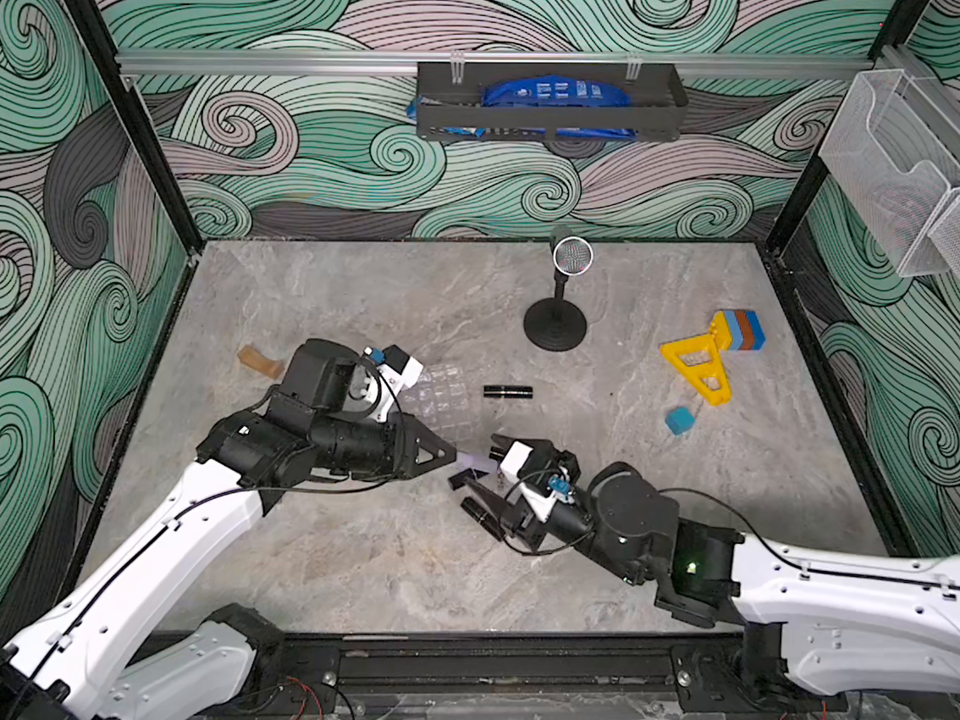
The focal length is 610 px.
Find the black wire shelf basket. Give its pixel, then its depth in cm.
(464, 102), 95.9 cm
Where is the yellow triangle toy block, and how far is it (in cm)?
(700, 358), 106.5 cm
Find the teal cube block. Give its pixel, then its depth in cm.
(680, 421), 97.2 cm
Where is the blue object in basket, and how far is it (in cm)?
(527, 92), 94.5 cm
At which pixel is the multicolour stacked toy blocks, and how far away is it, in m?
(745, 330), 1.070 m
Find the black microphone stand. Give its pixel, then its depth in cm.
(555, 324), 109.2 cm
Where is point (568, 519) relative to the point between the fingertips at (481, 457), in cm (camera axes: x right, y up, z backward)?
8.5, -3.9, 8.4
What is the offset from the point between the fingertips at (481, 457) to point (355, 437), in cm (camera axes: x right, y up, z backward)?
-13.1, 4.0, 7.1
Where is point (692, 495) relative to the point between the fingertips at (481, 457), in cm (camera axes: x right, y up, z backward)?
20.0, -0.7, 11.0
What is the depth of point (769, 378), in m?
1.036
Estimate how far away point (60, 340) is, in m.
0.868
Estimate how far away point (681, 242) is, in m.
1.264
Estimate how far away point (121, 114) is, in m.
1.020
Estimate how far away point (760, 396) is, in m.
1.015
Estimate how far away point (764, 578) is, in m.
0.530
